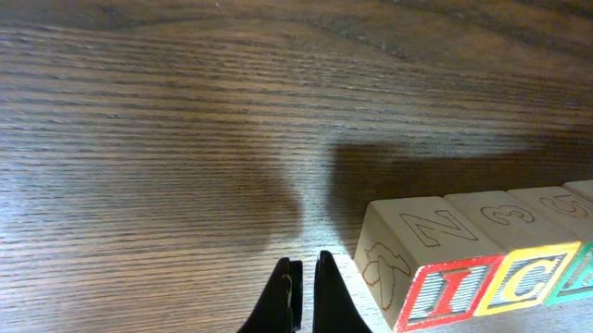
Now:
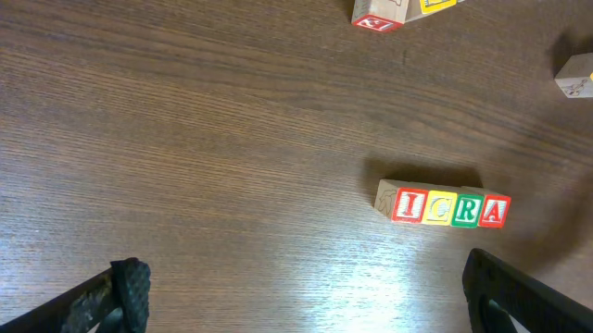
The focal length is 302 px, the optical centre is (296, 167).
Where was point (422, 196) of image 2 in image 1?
[482, 269]
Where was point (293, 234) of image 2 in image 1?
out of view
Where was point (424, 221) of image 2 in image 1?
[480, 312]
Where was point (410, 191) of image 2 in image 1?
[450, 270]
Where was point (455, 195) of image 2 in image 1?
[575, 247]
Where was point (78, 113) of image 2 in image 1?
out of view
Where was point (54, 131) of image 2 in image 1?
out of view
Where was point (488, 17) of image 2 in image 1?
out of view
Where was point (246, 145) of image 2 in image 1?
out of view
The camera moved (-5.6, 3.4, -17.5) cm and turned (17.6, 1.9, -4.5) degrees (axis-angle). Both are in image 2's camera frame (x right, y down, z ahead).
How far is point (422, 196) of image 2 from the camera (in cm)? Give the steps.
Same point in image 1: (482, 269)
Lens distortion: small
Without the rotation = (482, 269) rotated by (-17.6, -1.9, 4.5) degrees = (487, 402)
Shift in y = 402 - 196 = 206 px
Pixels from centre = 402 - 167 = 235 px
Depth = (focal length * move down - pixels from centre * move ahead) / shift = (302 * 3.4 - 235 * (-17.5)) / 206 = (1026.8 - (-4112.5)) / 206 = 5139.3 / 206 = 24.9 cm
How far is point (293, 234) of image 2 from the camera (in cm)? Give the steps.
Same point in image 1: out of view, so can't triangulate
Depth by eye ~ 26.2 cm
